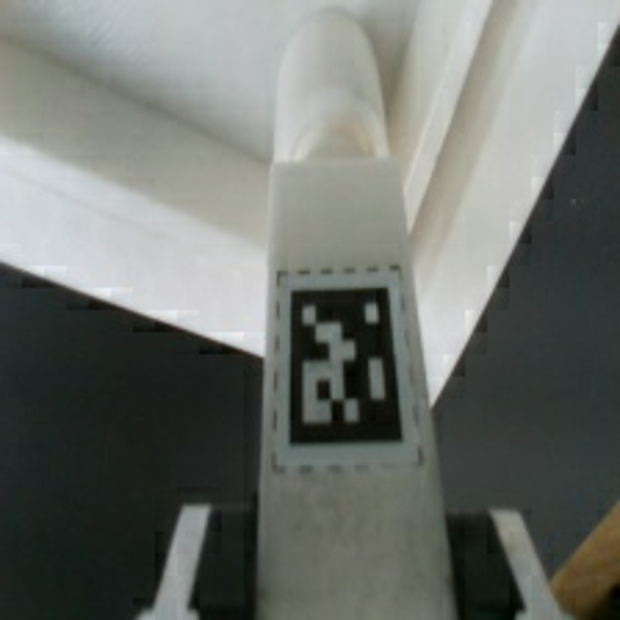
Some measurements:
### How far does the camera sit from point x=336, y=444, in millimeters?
70 mm

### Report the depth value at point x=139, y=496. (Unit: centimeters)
22.9 cm

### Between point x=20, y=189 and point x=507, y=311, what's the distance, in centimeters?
17.5 cm

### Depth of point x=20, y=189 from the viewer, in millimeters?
121 mm

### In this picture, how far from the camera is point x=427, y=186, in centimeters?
13.0 cm

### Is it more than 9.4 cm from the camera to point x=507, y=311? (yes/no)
Yes

